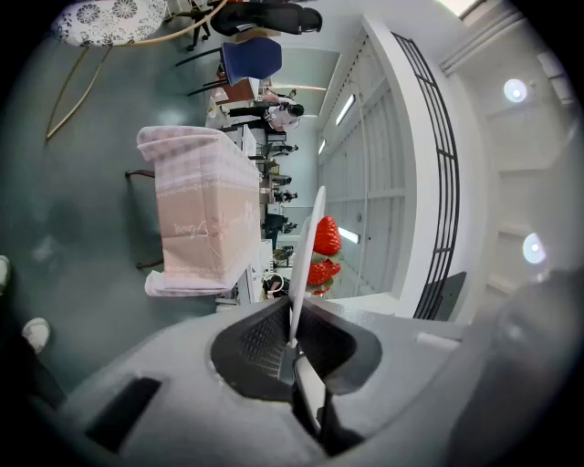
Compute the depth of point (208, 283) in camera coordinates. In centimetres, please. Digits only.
48.2
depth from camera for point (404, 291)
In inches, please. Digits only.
57.9
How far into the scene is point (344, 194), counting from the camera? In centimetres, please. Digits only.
395.8
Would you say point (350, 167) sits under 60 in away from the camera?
No
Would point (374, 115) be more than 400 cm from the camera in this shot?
No
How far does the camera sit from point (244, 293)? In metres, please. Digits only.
1.434
